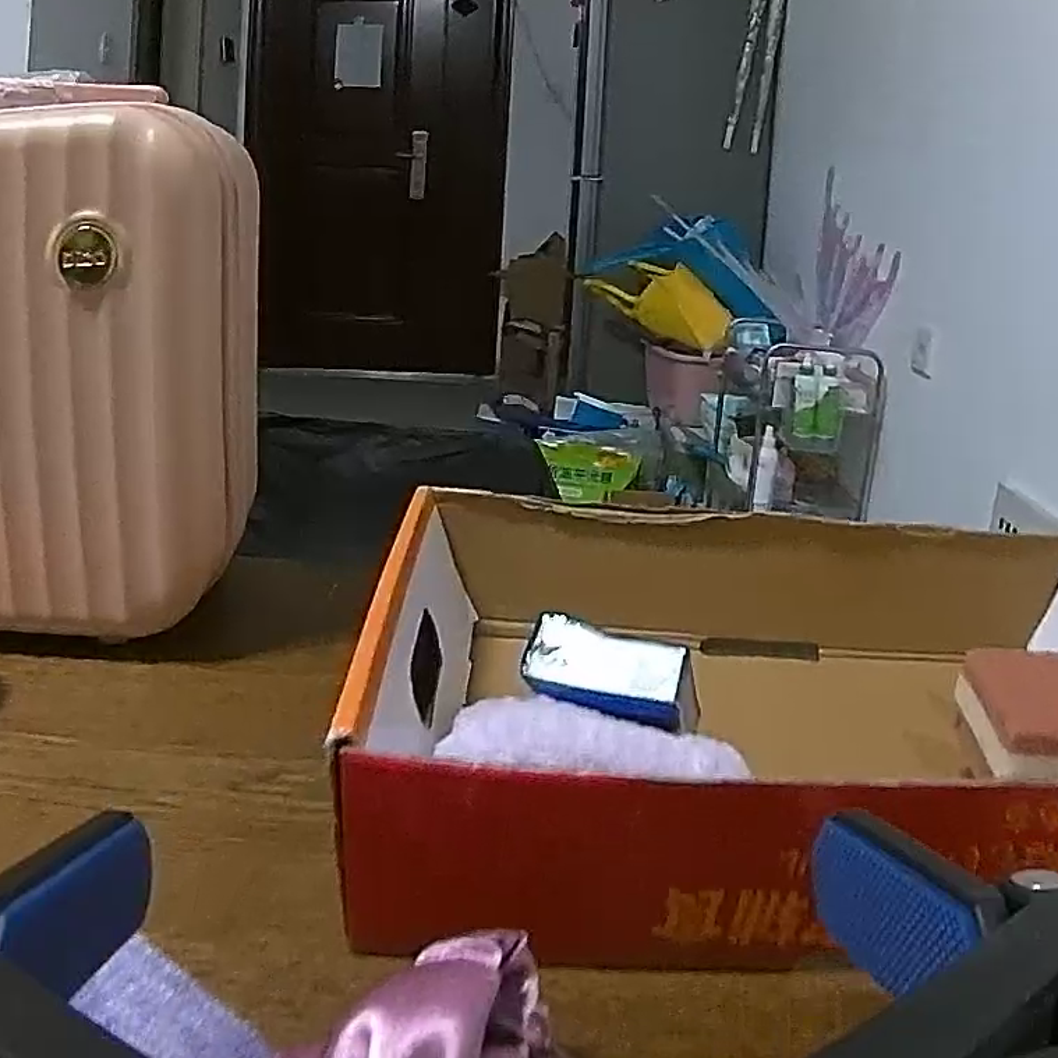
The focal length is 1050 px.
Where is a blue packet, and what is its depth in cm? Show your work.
Position in the image: (611, 680)
Edge pixels: (523, 649), (689, 692)
Size in the image = sqrt((689 - 523)^2 + (692 - 649)^2) = 171 px
Physical size: about 5.6 cm
Depth = focal length * physical size / size in the image = 1050 * 5.6 / 171 = 34.4 cm
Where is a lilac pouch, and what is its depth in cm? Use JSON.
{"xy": [172, 1015], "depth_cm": 20.9}
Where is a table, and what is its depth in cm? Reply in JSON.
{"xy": [158, 736], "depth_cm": 38.3}
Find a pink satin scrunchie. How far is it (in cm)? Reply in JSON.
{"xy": [443, 1036], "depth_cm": 18.4}
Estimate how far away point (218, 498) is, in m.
0.44
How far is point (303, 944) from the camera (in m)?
0.28
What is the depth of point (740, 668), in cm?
46.5
